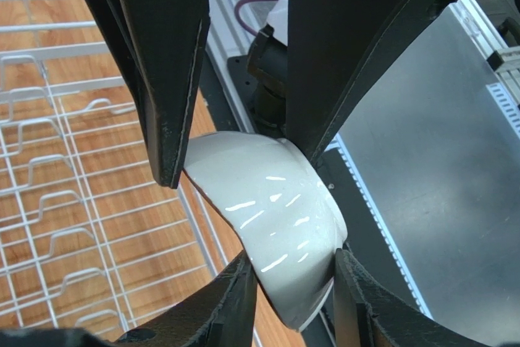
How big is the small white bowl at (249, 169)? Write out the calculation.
Actual size: about 7.0 cm
Opposite edges: (225, 131), (328, 292)
Size in the image = sqrt((328 - 225)^2 + (292 - 131)^2) = 191 px
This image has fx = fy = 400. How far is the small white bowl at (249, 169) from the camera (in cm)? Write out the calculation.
Depth = focal length * actual size / size in the image = 400 * 7.0 / 191 = 14.7 cm
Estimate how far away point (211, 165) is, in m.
0.134
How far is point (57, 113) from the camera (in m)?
0.464
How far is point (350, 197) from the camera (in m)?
0.541
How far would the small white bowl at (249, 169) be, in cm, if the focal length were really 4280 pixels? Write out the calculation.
Depth = focal length * actual size / size in the image = 4280 * 7.0 / 191 = 156.9 cm
